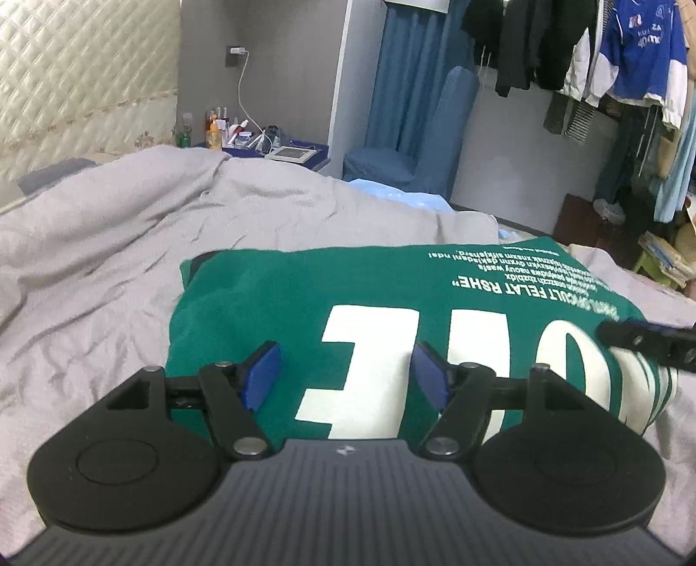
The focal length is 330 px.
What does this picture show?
A dark gripper with two jaws is in front of a green cloth with white lettering on a bed, with a bedside table, a blue chair and hanging clothes in the background.
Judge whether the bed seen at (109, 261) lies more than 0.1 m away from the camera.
yes
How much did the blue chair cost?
The photo can't tell me what the chair cost.
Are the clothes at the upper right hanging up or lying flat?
They are hanging up.
